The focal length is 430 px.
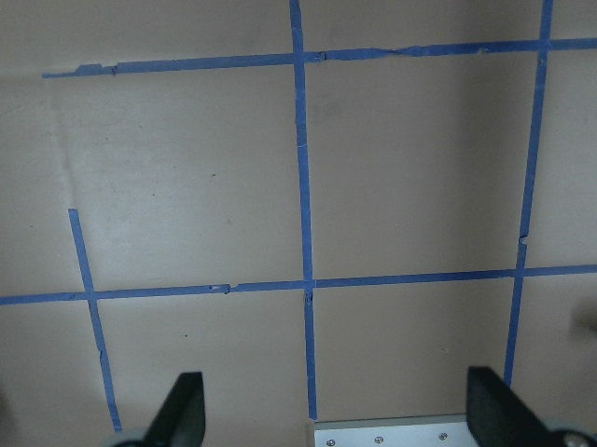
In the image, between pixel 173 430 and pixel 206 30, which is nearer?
pixel 173 430

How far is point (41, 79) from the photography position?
42.3 centimetres

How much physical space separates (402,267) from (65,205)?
1.223ft

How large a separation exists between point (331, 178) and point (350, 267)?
0.105m

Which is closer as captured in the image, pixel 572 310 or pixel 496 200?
pixel 496 200

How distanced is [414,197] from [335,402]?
10.87 inches

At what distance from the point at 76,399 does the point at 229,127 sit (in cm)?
38.9

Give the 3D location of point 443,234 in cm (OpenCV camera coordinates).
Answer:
(15.8, 1.2, 47.8)

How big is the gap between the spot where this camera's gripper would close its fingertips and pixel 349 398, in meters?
0.418

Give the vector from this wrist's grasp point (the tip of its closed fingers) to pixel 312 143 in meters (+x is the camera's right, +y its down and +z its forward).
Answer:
(0.001, -0.140, 0.286)

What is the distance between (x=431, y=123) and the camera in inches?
17.38

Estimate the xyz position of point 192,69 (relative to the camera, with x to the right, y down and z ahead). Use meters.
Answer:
(-0.105, -0.150, 0.423)

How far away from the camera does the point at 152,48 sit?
0.416 m

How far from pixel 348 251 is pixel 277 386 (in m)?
0.196

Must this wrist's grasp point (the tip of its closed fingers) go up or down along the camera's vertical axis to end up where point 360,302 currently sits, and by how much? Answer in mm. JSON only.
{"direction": "down", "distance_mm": 34}

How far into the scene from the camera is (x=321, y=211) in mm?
468

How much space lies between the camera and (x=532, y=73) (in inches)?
16.85

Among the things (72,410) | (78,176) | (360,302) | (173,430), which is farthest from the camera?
(72,410)

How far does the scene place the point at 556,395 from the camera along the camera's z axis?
0.547m

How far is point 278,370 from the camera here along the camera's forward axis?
1.734ft

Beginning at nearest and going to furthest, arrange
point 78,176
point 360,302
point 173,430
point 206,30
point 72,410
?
point 173,430, point 206,30, point 78,176, point 360,302, point 72,410

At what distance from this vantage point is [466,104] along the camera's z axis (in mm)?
436

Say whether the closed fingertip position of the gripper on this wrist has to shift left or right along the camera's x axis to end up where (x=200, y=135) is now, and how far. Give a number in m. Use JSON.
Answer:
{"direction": "left", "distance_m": 0.114}

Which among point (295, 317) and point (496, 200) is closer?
point (496, 200)

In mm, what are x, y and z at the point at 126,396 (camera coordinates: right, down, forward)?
(-215, 214, 536)

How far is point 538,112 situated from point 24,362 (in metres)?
0.644

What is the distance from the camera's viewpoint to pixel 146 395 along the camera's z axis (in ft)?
1.760
